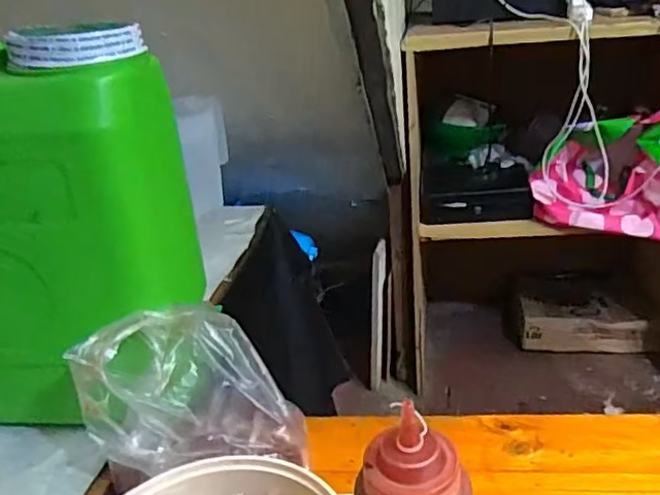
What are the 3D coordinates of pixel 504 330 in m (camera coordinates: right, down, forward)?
(0.598, 0.284, 2.102)

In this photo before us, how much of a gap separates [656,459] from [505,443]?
0.149m

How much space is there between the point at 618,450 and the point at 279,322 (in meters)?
0.799

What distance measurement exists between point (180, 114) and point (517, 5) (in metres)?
0.900

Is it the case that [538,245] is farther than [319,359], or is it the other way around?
[538,245]

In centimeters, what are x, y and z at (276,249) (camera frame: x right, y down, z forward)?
(-11.2, 0.3, 131.3)

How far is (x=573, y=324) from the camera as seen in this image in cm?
199.2

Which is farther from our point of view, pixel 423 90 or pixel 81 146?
pixel 423 90

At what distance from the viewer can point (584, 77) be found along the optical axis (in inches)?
53.37

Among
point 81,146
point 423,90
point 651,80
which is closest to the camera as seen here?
point 81,146

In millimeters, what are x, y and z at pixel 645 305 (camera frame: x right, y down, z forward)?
(995, 184, 1929)

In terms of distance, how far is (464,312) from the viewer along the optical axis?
2.281 m

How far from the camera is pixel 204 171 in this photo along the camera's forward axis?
1.032m

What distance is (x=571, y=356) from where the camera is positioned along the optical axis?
6.405ft

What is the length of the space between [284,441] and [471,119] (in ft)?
4.629

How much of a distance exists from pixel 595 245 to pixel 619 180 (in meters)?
0.473

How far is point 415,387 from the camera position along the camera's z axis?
1875 mm

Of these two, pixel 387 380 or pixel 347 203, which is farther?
pixel 387 380

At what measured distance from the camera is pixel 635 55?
164.8cm

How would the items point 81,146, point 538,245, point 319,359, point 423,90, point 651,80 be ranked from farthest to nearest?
point 538,245 > point 423,90 > point 651,80 > point 319,359 > point 81,146

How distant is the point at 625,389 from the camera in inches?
72.04

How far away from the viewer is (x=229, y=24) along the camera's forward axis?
1.207 metres

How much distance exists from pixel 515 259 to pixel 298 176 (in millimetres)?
932
